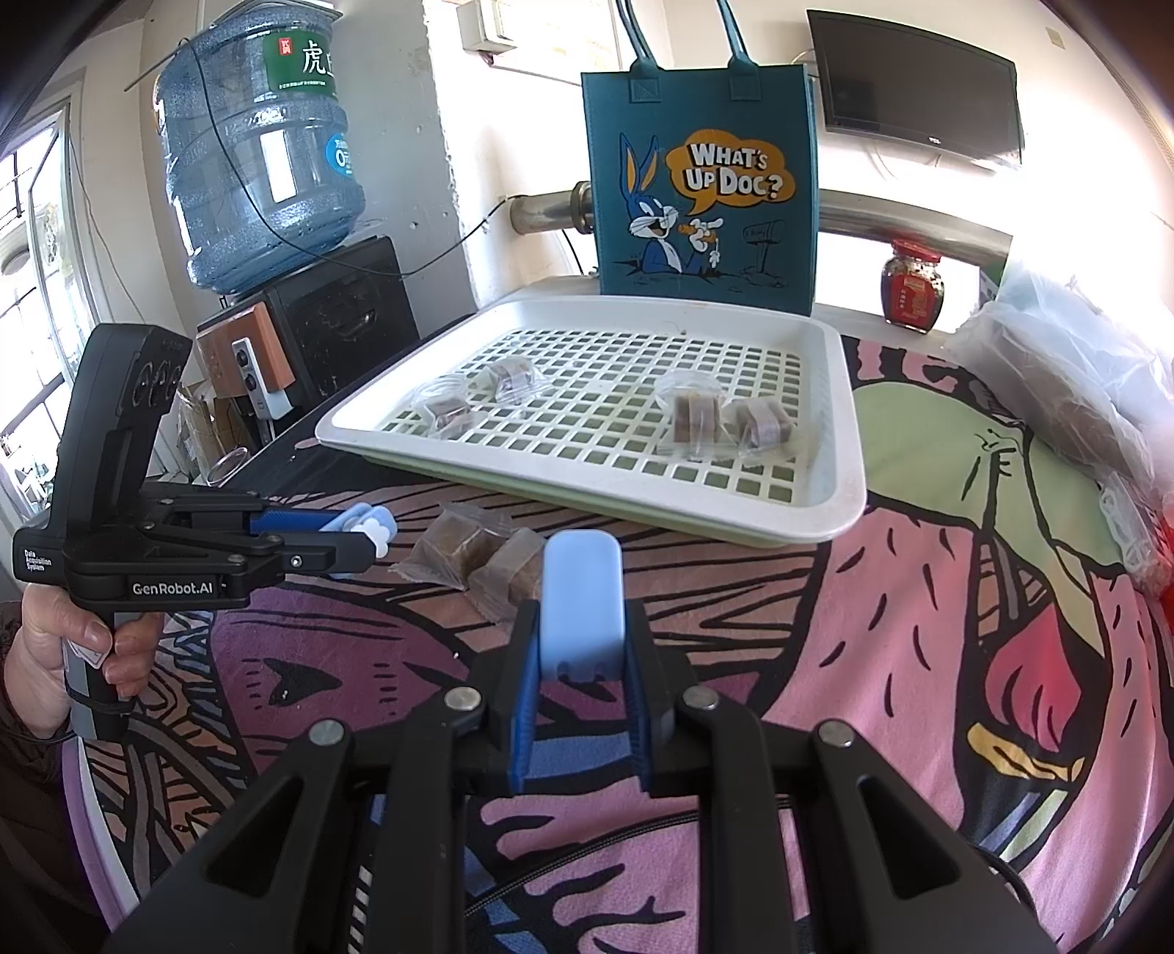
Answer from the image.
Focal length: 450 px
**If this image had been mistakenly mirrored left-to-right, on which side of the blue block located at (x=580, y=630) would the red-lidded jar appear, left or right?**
Left

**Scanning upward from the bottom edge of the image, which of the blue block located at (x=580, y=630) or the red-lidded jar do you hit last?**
The red-lidded jar

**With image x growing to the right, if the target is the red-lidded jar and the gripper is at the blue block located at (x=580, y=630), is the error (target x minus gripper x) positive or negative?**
Positive

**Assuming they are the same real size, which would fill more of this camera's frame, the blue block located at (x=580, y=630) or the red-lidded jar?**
The blue block

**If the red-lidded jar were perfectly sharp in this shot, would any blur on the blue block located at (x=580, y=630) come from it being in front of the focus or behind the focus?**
In front of the focus

